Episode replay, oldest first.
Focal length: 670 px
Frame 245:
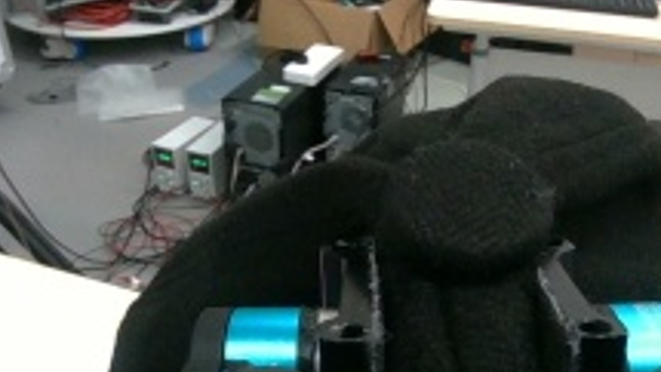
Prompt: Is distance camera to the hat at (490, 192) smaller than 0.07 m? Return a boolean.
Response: False

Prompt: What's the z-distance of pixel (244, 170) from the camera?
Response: It's about 1.76 m away.

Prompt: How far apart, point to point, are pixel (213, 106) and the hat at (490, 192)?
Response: Estimated: 2.41 m.

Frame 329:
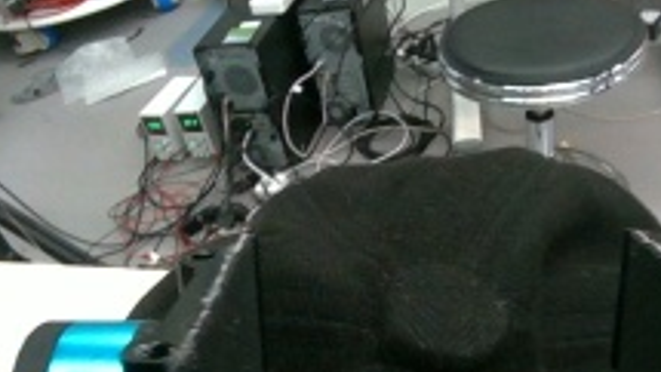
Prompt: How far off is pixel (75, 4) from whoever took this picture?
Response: Looks like 2.67 m.

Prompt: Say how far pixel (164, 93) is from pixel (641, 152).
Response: 1.24 m

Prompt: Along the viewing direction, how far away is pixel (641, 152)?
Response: Its depth is about 1.50 m.

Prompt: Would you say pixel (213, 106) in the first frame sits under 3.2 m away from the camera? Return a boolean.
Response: True

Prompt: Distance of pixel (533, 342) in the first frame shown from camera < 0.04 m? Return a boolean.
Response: False

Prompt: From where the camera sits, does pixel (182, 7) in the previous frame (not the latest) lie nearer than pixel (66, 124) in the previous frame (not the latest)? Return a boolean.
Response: False

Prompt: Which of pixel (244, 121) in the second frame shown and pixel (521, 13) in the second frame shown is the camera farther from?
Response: Pixel (244, 121) in the second frame shown is further.

